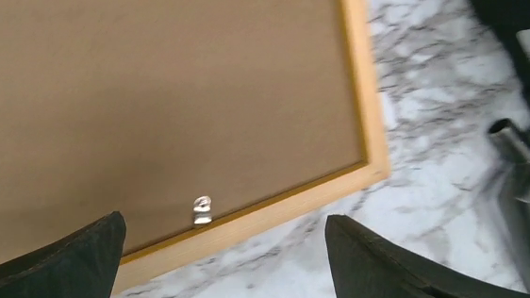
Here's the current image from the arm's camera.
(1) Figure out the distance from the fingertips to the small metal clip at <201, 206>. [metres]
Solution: 0.069
